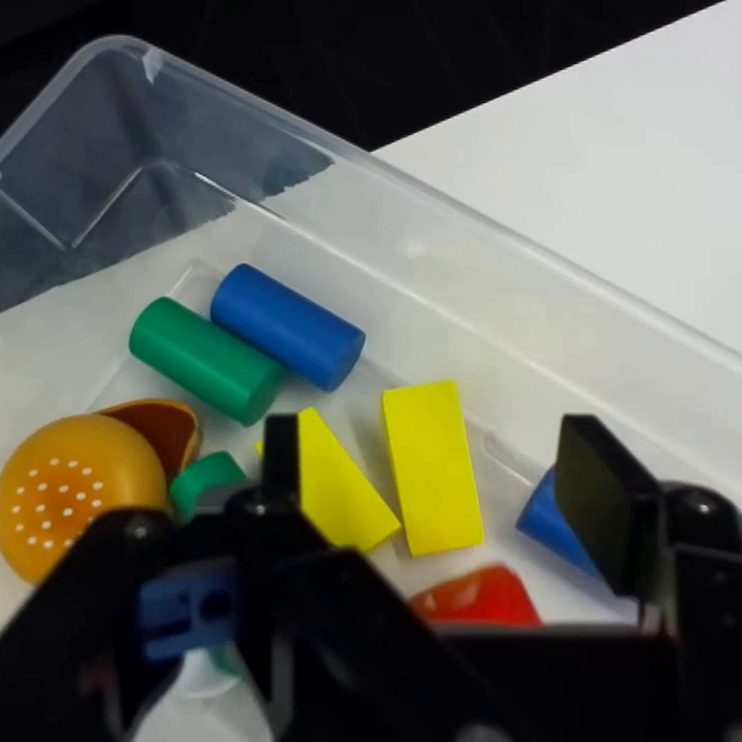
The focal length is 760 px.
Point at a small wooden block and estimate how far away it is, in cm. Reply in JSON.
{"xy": [422, 408], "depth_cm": 29.1}
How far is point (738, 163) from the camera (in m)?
0.34
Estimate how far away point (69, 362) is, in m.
0.34
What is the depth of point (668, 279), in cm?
32.6
